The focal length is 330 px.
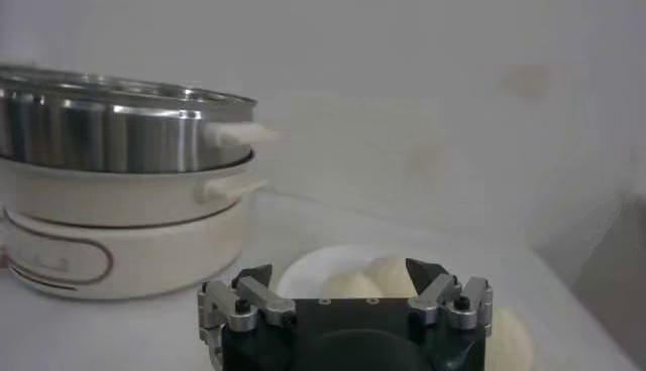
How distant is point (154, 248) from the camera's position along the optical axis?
0.317m

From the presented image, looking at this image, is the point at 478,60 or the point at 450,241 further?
the point at 450,241

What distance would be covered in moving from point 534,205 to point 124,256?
671mm

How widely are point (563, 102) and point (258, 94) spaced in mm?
589

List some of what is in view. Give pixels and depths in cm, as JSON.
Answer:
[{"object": "steamer", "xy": [121, 191], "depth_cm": 28.7}]

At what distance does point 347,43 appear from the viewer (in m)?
0.659

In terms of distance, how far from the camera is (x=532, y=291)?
1.712 ft

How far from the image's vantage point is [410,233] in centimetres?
69.0

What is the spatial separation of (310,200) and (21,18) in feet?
2.832

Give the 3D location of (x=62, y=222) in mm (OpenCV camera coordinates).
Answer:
(-233, 27, 291)

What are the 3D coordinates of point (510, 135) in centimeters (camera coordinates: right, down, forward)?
(34.6, -10.5, 61.9)

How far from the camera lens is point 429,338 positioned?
139 millimetres

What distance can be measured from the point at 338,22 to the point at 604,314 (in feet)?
2.529

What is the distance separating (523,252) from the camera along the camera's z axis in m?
0.652

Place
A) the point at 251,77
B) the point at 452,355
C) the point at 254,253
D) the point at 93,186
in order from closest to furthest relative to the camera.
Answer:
1. the point at 452,355
2. the point at 93,186
3. the point at 254,253
4. the point at 251,77

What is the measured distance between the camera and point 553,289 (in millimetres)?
549

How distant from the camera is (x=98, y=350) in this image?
0.941 ft
